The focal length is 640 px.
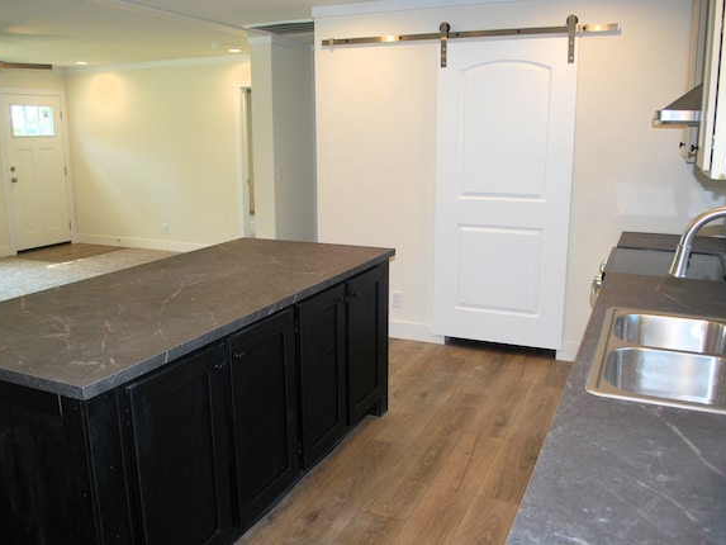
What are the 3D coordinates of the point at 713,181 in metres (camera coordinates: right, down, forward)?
(2.01, -0.52, 3.68)

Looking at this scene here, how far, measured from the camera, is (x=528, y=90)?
4.02 meters

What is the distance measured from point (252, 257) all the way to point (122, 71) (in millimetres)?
6271

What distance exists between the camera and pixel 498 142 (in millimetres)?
4146

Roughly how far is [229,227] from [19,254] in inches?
114

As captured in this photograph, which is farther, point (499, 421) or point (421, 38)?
point (421, 38)

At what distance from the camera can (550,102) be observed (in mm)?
3981

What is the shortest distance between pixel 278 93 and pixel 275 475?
3.98 metres

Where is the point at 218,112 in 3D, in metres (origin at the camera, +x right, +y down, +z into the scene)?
(-1.72, -1.91, 7.57)

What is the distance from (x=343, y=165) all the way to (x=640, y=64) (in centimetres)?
203

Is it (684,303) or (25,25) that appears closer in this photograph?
(684,303)

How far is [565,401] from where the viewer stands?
1.39 meters

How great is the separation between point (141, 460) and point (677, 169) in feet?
11.2

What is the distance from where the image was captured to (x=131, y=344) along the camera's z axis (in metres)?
1.83

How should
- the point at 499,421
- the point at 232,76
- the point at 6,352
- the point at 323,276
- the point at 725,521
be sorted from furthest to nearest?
the point at 232,76
the point at 499,421
the point at 323,276
the point at 6,352
the point at 725,521

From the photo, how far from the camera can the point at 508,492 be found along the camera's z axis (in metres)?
2.69

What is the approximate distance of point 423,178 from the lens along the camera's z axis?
14.6 ft

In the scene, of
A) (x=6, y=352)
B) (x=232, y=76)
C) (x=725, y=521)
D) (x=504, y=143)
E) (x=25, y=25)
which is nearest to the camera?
(x=725, y=521)

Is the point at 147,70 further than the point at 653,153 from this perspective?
Yes

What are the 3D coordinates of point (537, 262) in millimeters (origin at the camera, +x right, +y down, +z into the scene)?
(1147, -62, 4197)

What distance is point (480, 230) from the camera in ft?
14.1

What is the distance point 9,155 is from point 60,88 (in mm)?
1228

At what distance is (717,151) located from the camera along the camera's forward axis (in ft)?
5.97
